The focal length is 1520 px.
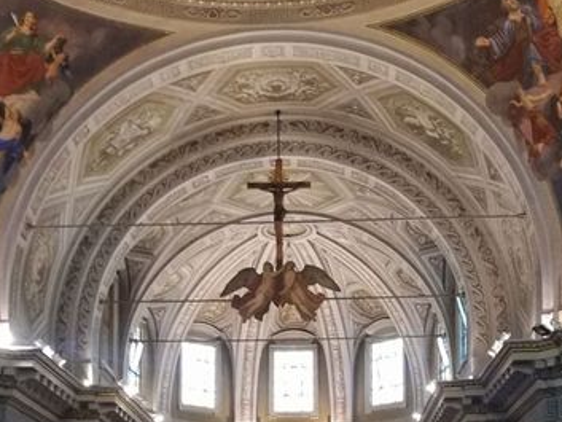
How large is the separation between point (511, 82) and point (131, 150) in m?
7.34

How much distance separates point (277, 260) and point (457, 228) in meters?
4.85

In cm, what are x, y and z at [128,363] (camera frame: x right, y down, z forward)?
(-338, 338, 3366)

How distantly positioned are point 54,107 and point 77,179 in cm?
275

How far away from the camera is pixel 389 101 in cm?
2565

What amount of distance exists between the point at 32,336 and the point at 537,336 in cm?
866

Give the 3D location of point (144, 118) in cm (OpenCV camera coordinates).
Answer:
(-233, -157, 2590)

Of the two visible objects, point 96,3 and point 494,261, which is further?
point 494,261

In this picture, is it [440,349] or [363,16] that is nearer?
[363,16]

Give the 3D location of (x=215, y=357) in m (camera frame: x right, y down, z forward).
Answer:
(-1.72, 3.86, 40.15)

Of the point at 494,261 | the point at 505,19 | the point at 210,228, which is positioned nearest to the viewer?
the point at 505,19

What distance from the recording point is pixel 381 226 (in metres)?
32.3

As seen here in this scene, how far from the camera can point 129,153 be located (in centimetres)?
2680

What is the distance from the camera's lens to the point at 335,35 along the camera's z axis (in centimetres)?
2360

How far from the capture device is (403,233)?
31.2 meters

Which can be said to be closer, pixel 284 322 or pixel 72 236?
pixel 72 236

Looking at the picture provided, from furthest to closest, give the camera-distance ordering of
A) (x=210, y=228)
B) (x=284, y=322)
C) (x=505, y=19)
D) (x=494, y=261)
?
1. (x=284, y=322)
2. (x=210, y=228)
3. (x=494, y=261)
4. (x=505, y=19)

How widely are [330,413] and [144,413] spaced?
9375 millimetres

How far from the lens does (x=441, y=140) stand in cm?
2596

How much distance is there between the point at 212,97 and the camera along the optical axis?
86.0ft

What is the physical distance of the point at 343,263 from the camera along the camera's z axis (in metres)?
37.0

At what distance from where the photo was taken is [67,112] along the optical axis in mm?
23469

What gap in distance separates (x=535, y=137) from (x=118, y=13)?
6.53 m
